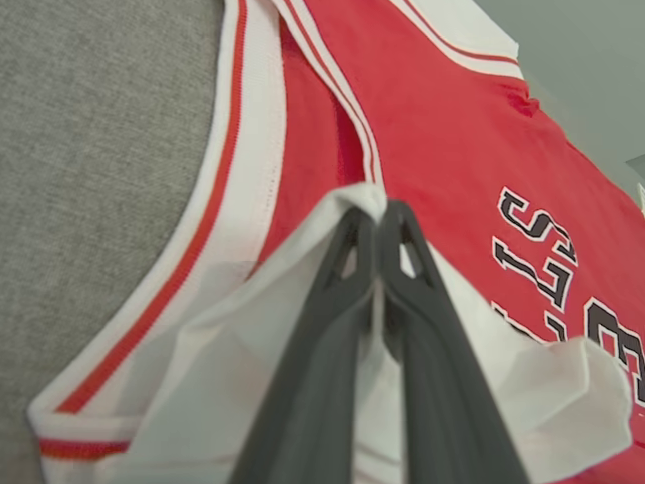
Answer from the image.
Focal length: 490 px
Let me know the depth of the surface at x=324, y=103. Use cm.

16 cm, roughly.

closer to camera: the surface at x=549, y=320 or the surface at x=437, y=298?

The surface at x=437, y=298 is nearer.

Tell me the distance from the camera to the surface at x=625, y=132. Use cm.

Around 74 cm.

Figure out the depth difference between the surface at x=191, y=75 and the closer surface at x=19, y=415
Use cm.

4 cm.

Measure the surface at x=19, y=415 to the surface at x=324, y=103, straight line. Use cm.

The distance is about 12 cm.

